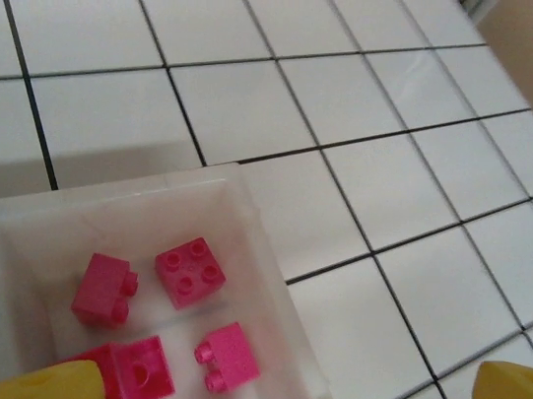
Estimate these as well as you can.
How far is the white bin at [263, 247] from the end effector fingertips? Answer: 0.101 m.
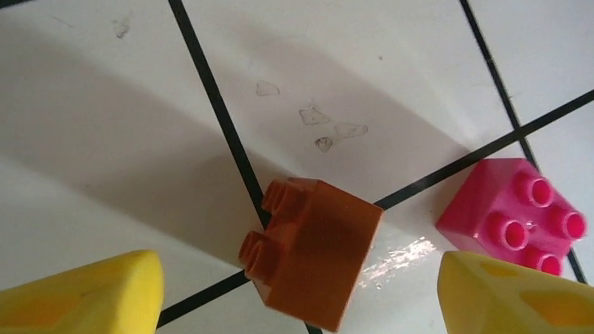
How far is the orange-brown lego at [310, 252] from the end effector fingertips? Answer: 0.005 m.
